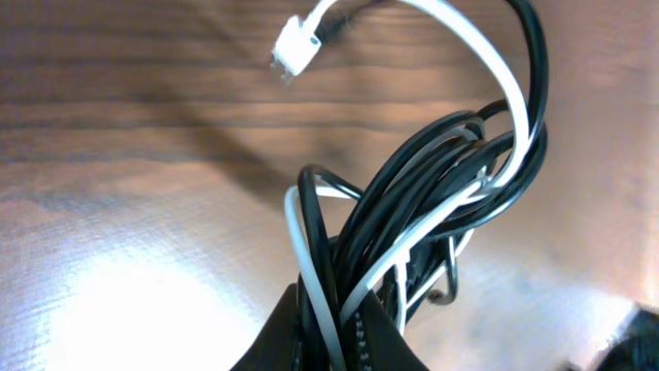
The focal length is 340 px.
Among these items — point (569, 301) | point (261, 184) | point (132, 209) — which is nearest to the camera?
point (132, 209)

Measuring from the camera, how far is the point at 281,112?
0.191 metres

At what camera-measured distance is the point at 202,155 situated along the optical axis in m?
0.168

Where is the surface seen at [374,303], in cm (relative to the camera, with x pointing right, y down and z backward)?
(0.9, 2.6, -7.4)

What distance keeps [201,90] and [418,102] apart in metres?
0.159

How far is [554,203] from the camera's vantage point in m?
0.407

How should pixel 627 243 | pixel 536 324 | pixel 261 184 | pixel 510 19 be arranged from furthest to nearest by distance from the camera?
1. pixel 627 243
2. pixel 536 324
3. pixel 510 19
4. pixel 261 184

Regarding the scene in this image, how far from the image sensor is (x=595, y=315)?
53.7 centimetres

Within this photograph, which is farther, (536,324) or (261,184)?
(536,324)

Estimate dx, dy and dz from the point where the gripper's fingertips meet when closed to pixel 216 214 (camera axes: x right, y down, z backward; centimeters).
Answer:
(-6.0, -1.9, -8.0)

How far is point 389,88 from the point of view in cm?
23.6

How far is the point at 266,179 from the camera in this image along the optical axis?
0.620 ft

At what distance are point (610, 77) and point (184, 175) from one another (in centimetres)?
58.8

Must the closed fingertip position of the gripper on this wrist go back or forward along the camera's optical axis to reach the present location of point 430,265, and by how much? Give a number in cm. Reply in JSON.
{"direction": "forward", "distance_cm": 4.3}

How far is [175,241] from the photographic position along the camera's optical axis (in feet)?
0.540

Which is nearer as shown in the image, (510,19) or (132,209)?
(132,209)

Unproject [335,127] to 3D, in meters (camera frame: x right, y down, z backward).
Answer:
(0.002, -0.037, -0.213)

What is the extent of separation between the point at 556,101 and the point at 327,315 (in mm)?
428

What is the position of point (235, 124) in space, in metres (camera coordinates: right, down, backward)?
(-0.051, -0.032, -0.176)

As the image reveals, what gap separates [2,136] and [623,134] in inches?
28.42

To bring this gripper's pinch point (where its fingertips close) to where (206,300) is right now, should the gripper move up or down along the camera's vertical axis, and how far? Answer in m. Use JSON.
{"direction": "down", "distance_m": 0.027}

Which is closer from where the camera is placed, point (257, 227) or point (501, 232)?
point (257, 227)

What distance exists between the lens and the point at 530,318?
399mm

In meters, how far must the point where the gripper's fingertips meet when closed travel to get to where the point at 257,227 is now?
0.103

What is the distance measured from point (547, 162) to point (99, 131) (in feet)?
1.402

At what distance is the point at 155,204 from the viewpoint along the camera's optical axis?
158mm

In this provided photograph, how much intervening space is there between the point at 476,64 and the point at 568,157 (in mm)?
228
